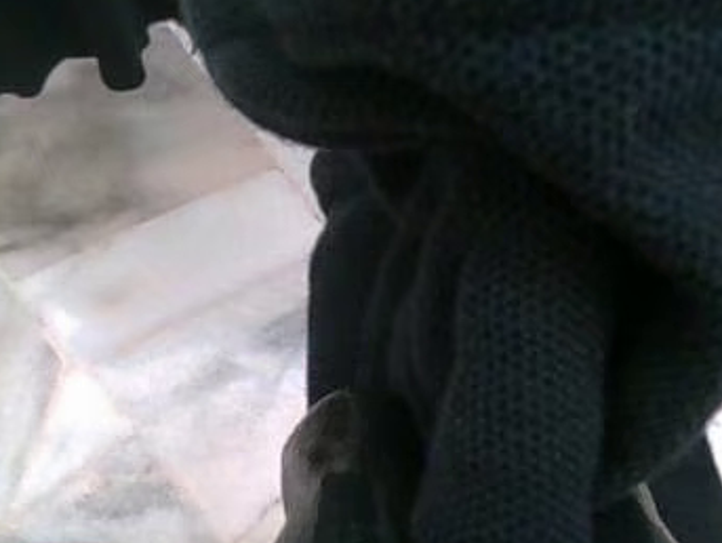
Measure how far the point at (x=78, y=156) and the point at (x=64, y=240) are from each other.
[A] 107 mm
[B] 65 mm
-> A
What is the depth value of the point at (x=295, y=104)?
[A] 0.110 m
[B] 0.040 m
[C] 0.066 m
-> C
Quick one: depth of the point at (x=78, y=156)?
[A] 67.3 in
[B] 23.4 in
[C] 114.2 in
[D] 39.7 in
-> D
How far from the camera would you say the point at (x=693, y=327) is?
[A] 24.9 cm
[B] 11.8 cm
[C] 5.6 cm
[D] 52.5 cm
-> C
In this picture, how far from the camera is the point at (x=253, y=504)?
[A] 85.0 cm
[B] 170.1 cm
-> A
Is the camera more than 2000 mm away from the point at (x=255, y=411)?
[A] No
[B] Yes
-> A
